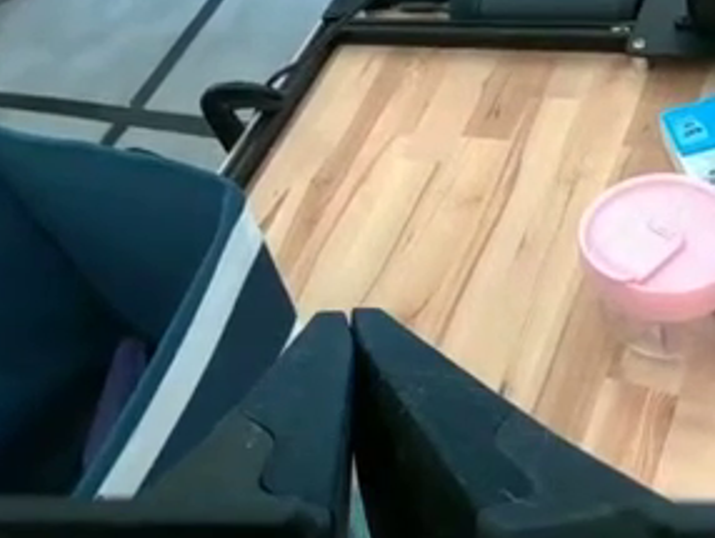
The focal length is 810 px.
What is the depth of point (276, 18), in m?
2.47
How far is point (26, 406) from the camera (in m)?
0.58
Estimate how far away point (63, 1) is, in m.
3.15
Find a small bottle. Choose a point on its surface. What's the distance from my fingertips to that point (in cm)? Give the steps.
Where the fingertips would meet: pixel (356, 347), depth: about 11.0 cm
Small bottle: pixel (661, 223), depth: about 47.3 cm
Forward = object depth - fingertip depth = 47.3 - 11.0 = 36.3 cm
Right of the fingertips: about 21.3 cm
Down from the fingertips: about -0.9 cm
Total distance = sqrt(forward^2 + right^2 + down^2) = sqrt(36.3^2 + 21.3^2 + (-0.9)^2) = 42.1 cm
